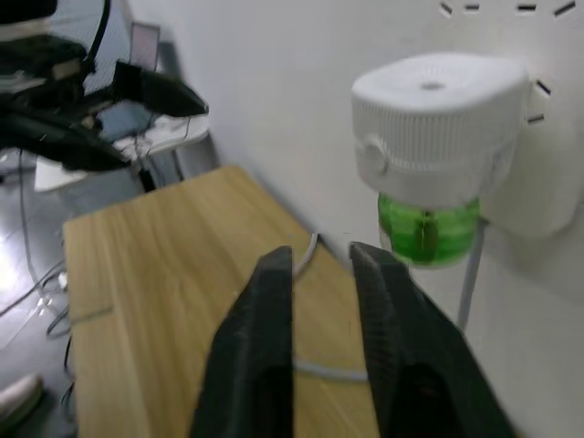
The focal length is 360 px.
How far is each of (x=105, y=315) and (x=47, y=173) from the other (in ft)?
1.902

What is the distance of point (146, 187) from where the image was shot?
0.848 meters

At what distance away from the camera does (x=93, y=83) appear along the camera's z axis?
0.228 meters

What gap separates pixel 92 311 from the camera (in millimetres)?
393

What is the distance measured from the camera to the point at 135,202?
58.3 cm

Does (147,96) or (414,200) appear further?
(147,96)

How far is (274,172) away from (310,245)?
18.2 cm

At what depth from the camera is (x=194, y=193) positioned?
58.3 cm

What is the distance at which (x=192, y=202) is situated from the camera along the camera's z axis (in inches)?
22.10

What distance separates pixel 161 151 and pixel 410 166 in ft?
2.545

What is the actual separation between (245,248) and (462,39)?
33.9 cm

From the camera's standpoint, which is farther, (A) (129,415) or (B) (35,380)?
(B) (35,380)

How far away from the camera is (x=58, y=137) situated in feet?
0.567

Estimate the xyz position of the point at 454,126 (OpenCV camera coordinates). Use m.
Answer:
(0.056, -0.031, 0.122)

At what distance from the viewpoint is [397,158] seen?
0.134m

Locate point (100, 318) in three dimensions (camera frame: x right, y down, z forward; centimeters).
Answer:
(-20.7, 11.0, 38.2)

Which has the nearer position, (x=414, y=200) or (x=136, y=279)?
(x=414, y=200)

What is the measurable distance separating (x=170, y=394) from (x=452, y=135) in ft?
0.986

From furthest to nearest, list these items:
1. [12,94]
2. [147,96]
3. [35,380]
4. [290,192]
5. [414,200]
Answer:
[35,380] > [290,192] > [147,96] > [12,94] > [414,200]

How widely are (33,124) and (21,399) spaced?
1.099m

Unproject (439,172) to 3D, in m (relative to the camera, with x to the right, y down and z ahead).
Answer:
(0.054, -0.016, 0.130)

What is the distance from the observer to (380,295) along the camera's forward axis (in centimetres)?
7.4

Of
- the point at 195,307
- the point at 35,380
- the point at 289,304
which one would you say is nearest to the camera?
the point at 289,304
